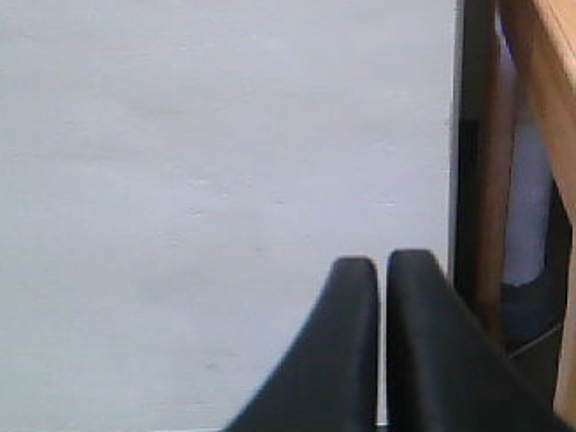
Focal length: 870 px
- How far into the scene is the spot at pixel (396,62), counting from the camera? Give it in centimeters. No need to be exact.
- Roughly 81cm.
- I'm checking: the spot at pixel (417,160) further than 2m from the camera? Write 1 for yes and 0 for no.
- 0
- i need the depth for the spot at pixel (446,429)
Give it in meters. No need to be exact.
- Roughly 0.08m.
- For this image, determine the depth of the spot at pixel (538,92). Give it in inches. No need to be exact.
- Roughly 28in.
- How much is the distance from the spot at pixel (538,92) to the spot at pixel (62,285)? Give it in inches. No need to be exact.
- Roughly 22in.
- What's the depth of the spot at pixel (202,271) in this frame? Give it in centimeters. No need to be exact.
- Roughly 98cm.
